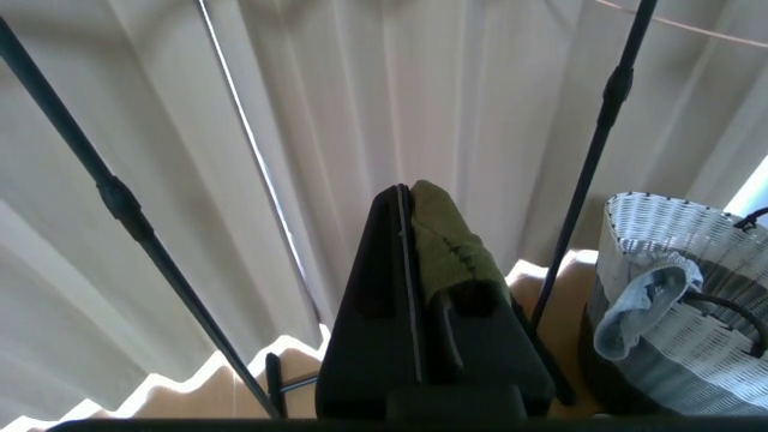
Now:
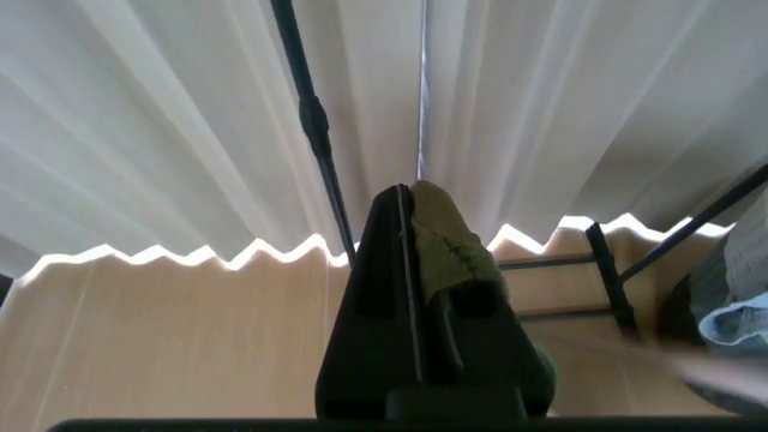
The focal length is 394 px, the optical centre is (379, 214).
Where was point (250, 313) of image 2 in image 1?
out of view
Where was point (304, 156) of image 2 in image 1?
hidden
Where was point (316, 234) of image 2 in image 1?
[217, 351]
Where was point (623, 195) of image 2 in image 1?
[509, 239]
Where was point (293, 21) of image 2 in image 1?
[56, 102]
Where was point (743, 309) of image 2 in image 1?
[619, 317]
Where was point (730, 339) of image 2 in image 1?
[622, 353]
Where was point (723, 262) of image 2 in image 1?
[599, 281]
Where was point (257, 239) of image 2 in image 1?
[150, 374]
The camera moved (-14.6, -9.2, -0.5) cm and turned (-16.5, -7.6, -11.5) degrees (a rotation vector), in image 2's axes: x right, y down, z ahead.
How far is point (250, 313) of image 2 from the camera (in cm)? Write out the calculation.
Same point in image 1: out of view, so can't triangulate
Estimated depth ≈ 121.0 cm
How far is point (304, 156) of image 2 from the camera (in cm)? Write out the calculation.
Same point in image 1: hidden, so can't triangulate
Estimated depth ≈ 85.5 cm
